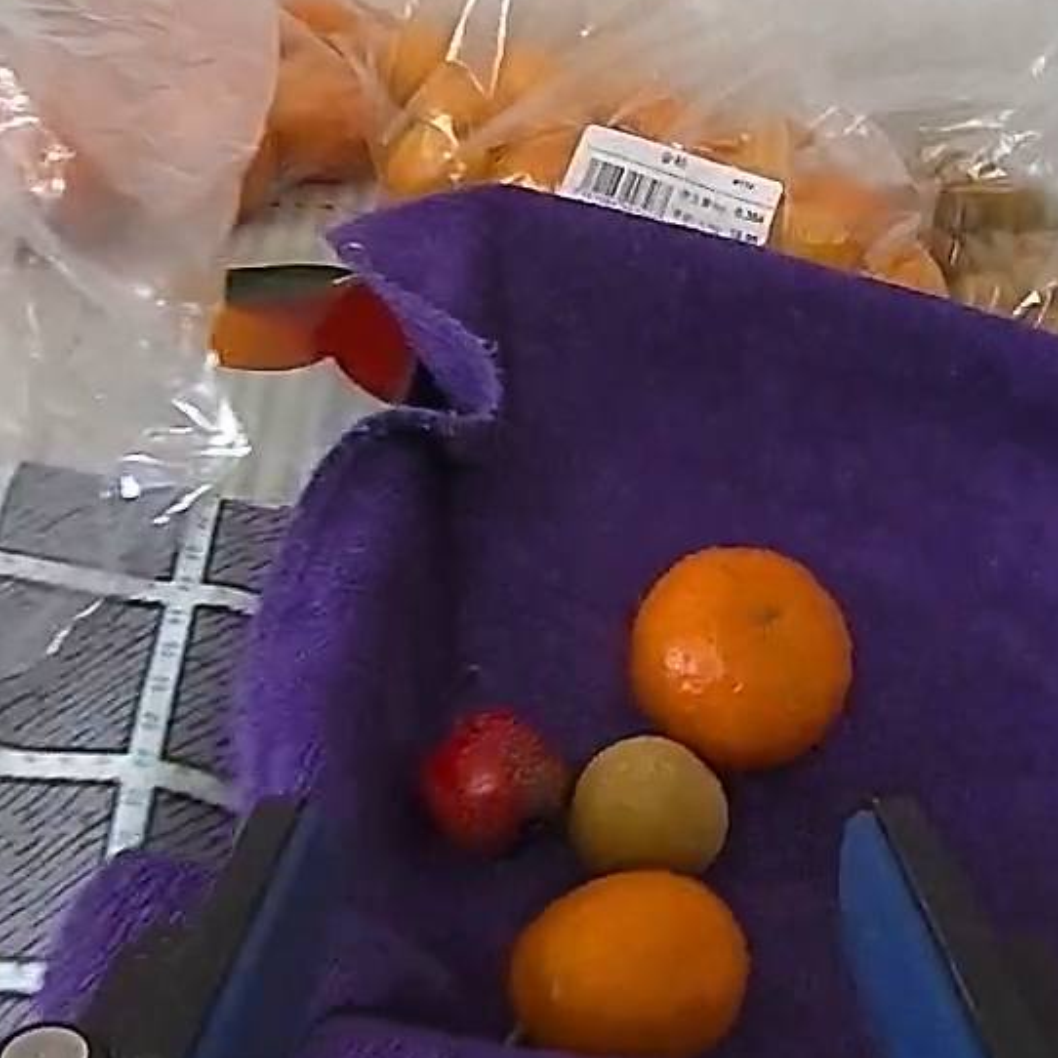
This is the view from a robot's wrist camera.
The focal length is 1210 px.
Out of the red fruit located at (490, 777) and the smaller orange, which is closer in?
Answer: the smaller orange
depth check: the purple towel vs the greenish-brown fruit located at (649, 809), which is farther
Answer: the purple towel
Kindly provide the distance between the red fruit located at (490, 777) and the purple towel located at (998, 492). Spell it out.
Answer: seventeen centimetres
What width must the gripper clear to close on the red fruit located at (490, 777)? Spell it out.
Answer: two centimetres
